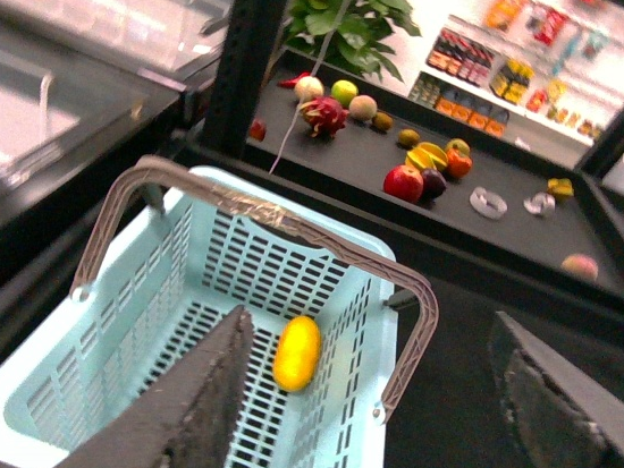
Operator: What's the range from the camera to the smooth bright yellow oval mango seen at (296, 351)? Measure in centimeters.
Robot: 59.3 centimeters
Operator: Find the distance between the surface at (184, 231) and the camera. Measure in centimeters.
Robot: 59.0 centimeters
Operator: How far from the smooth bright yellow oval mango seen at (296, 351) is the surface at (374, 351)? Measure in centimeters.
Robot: 15.9 centimeters
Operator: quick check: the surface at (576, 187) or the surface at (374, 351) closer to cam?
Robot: the surface at (374, 351)
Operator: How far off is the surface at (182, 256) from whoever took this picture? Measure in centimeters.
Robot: 61.0 centimeters
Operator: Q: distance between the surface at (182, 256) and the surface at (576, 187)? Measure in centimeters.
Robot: 154.3 centimeters
